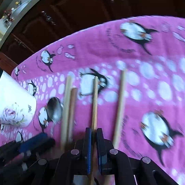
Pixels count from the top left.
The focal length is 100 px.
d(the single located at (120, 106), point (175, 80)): 8 cm.
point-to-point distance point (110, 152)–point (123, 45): 14 cm.
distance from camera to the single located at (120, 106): 12 cm.
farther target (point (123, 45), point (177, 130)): Point (123, 45).
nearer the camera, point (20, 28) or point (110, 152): Point (110, 152).
